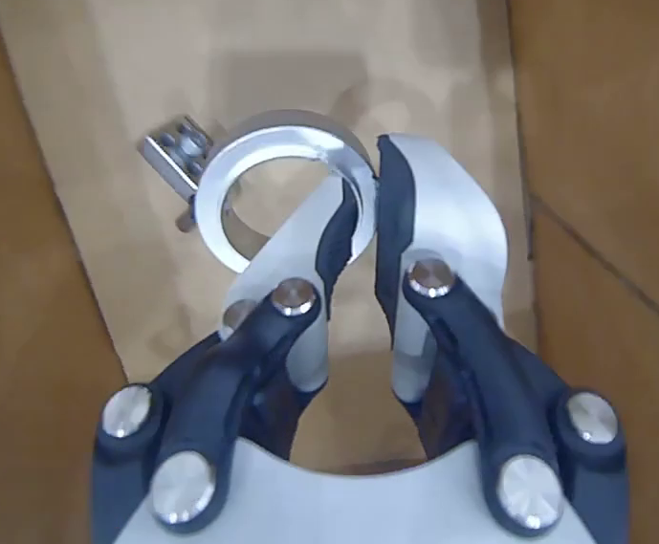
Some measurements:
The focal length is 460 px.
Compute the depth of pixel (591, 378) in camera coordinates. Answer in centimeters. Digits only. 17.4
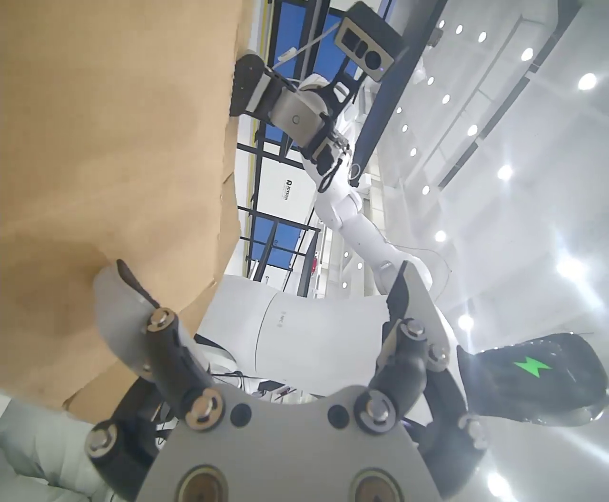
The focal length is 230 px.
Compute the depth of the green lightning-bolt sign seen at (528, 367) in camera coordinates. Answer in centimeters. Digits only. 40.6
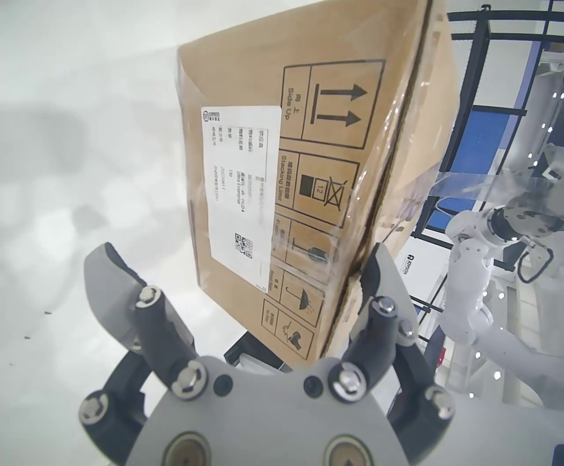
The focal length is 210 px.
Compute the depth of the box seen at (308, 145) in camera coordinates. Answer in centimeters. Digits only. 10.2
